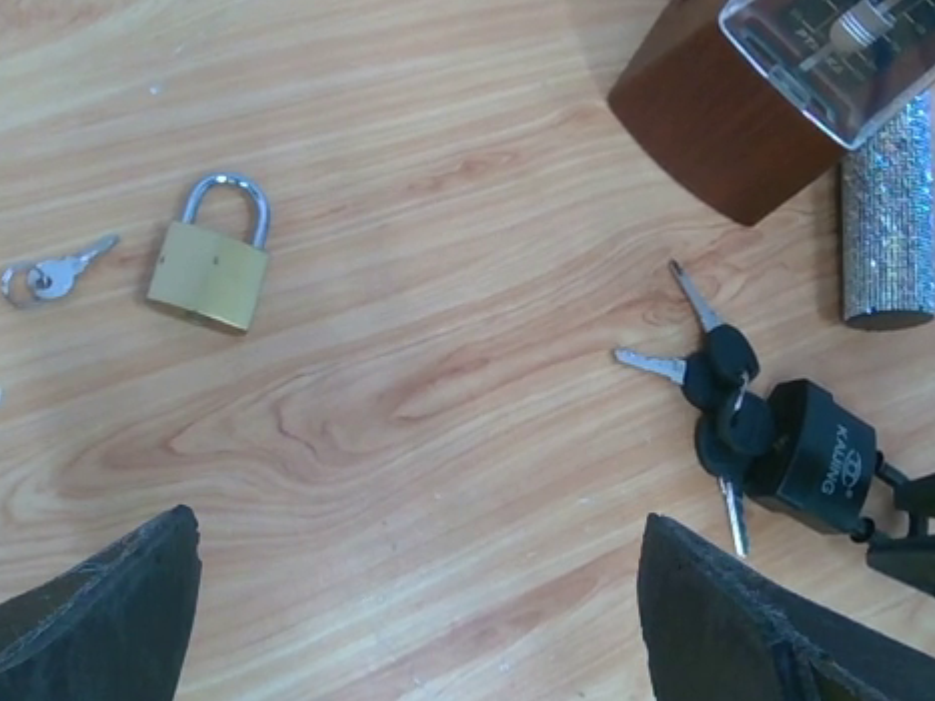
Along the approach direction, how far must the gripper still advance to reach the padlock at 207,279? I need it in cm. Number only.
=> 15.2
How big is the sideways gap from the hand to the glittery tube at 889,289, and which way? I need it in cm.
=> right by 21.1
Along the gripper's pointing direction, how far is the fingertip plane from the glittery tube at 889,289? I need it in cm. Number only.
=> 21.6
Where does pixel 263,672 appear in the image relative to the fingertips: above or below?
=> below
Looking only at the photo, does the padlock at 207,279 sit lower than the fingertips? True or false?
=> false
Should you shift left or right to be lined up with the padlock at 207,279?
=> left
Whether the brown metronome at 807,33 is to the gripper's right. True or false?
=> true
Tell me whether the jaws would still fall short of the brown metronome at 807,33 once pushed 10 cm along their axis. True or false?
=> true
